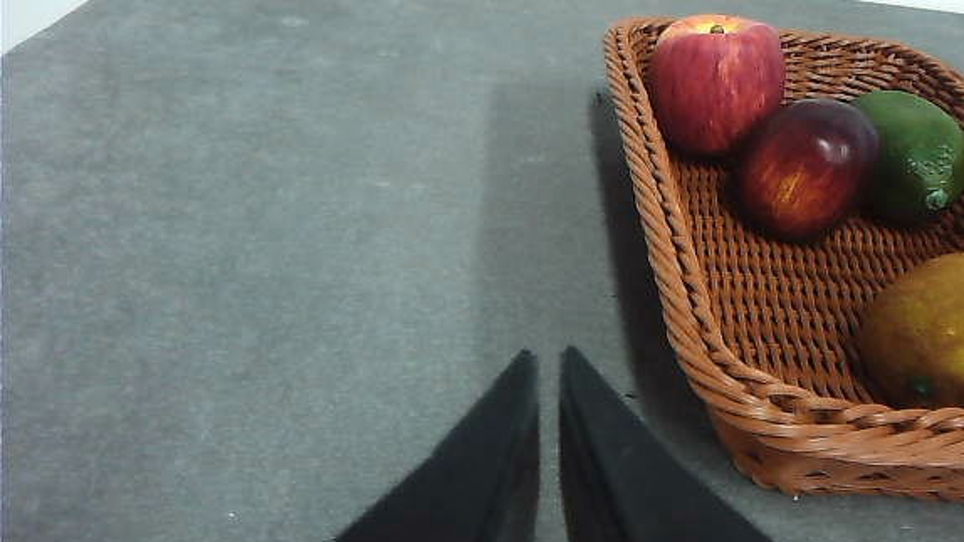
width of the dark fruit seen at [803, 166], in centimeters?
6.8 centimeters
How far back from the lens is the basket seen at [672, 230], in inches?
10.3 inches
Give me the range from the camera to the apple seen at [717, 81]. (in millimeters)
370 millimeters
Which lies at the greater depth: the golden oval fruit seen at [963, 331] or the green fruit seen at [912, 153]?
the green fruit
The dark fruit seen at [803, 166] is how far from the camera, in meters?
0.328 meters
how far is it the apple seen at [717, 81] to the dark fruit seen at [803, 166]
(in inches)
2.6 inches
